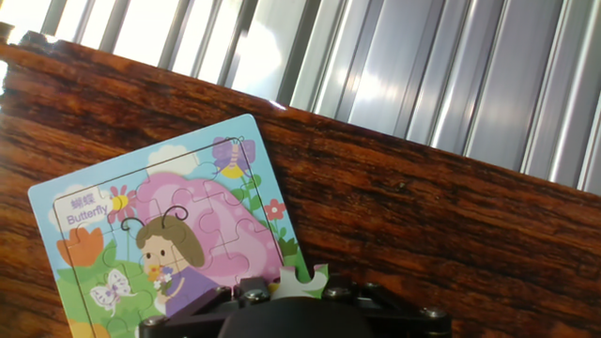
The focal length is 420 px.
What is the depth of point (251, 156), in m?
0.27
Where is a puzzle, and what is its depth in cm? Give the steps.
Position in the image: (163, 222)
Opposite edges: (53, 269), (281, 196)
Apparent size = √((281 − 53)² + (269 − 196)²) = 239 px
Physical size ≈ 14.8 cm
Depth = focal length × physical size / apparent size = 420 × 14.8 / 239 = 26.0 cm
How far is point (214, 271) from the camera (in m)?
0.26
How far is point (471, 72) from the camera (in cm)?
28.4
